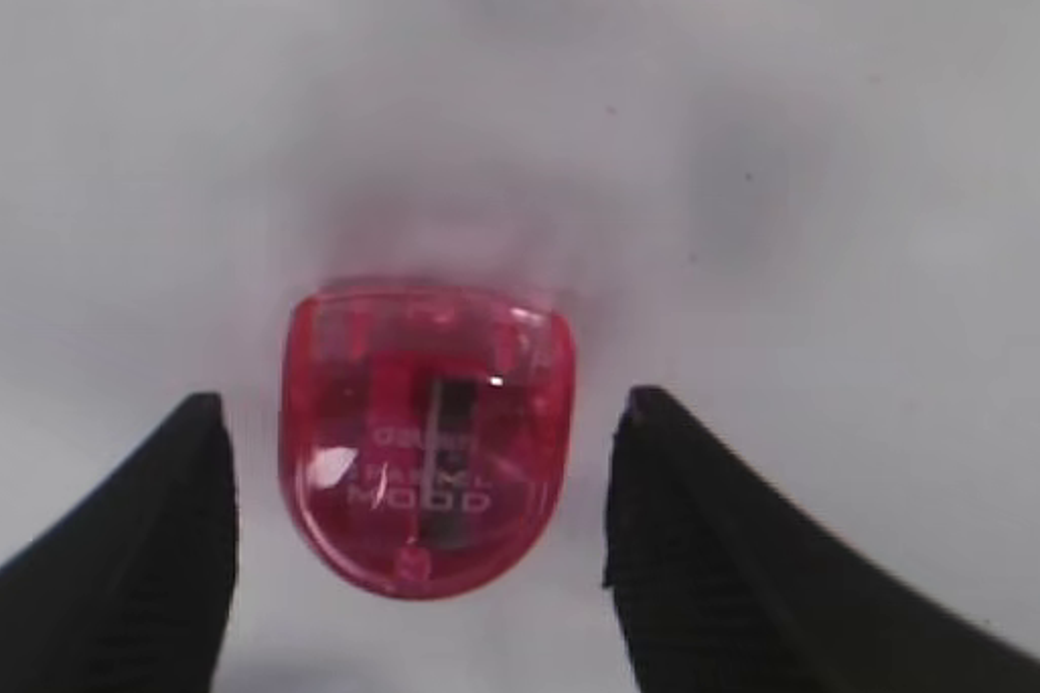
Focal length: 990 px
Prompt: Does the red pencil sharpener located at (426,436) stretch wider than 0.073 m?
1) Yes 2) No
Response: 2

